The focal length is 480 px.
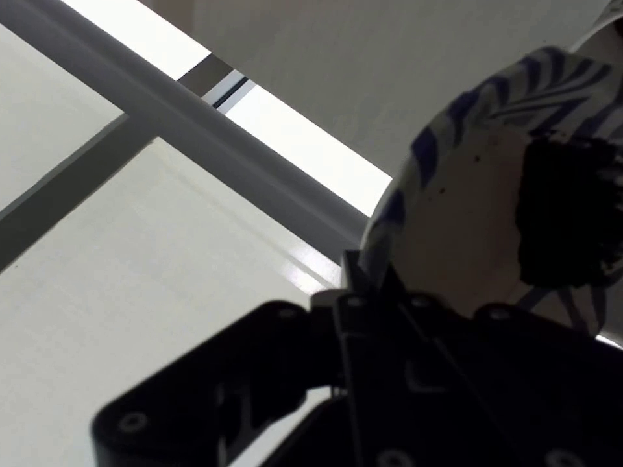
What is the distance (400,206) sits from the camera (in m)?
0.138

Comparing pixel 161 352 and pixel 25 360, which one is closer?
pixel 25 360

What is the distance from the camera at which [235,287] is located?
563 mm

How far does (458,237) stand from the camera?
18.7 centimetres

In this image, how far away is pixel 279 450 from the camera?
8.2 centimetres

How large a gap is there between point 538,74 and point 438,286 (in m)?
0.081

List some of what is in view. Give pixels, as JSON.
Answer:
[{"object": "cup", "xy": [611, 54]}]

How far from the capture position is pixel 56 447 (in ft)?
1.390

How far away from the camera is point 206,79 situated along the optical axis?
68.9cm

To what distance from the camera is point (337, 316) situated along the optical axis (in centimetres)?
12.2

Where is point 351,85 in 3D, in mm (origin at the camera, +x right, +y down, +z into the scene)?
(40, -149, 487)

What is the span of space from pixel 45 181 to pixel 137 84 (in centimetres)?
18.5

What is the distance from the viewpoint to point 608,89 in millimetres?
162

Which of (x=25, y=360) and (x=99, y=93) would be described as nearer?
(x=25, y=360)

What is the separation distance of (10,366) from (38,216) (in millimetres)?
163

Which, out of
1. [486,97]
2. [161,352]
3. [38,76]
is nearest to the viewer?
[486,97]

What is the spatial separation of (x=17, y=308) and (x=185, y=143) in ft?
0.937

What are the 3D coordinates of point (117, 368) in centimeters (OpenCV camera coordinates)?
(-19.9, 13.8, 47.4)
